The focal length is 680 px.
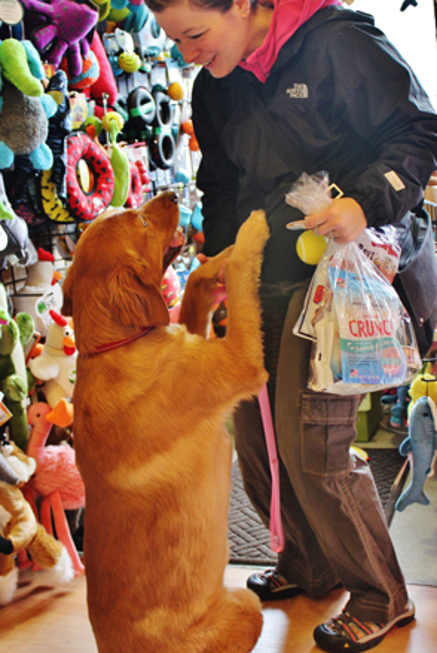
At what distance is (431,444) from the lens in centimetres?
217

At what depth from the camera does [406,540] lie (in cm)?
219

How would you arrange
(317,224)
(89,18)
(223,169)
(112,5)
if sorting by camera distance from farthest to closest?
(112,5) → (89,18) → (223,169) → (317,224)

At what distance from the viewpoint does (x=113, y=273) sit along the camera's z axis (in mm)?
1457

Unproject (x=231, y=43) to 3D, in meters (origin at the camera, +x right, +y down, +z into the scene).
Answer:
(0.03, -0.64, 1.51)

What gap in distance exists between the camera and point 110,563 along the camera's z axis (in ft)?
4.82

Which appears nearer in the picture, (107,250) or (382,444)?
(107,250)

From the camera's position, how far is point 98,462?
1.47 meters

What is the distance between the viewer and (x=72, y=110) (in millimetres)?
2428

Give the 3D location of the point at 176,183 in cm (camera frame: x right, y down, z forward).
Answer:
(-24, -80, 380)

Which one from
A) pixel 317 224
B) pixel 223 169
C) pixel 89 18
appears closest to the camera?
pixel 317 224

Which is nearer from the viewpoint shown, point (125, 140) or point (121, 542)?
point (121, 542)

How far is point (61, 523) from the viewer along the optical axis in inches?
87.6

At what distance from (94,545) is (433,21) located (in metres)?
3.34

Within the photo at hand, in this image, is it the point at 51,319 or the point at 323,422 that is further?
the point at 51,319

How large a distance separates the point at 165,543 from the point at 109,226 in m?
0.70

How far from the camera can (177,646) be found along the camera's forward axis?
1452mm

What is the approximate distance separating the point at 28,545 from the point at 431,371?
59.1 inches

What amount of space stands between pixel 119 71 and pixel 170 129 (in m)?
0.46

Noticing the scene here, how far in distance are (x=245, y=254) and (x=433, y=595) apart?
42.4 inches

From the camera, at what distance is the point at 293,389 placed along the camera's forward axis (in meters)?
1.57

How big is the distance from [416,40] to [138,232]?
2.87 meters

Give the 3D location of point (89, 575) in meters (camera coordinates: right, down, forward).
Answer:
(-0.28, 0.54, 1.52)
